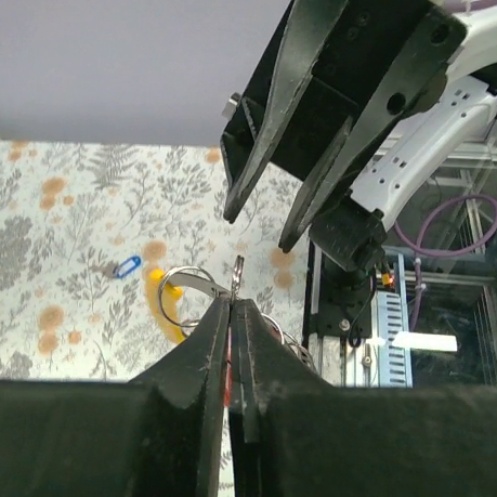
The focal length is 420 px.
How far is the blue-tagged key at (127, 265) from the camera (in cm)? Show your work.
Real size ≈ 4.8 cm
Opposite edges: (114, 276), (140, 257)
Apparent size = √((140 − 114)² + (276 − 257)²) = 32 px
Distance = focal length × real size / apparent size = 420 × 4.8 / 32 = 63.0 cm
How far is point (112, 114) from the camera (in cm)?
83.3
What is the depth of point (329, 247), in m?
0.51
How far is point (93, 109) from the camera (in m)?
0.83
